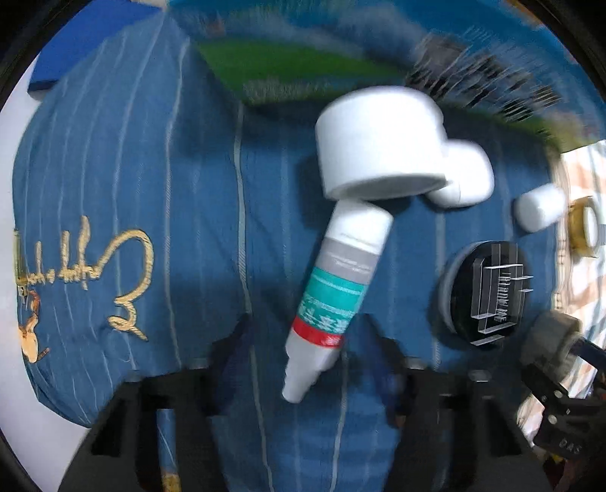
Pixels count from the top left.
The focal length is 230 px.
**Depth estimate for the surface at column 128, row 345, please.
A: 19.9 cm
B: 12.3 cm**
B

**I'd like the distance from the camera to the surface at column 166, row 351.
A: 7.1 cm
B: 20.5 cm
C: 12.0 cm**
C

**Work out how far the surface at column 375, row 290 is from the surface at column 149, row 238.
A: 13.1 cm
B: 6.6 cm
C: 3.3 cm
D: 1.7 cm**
A

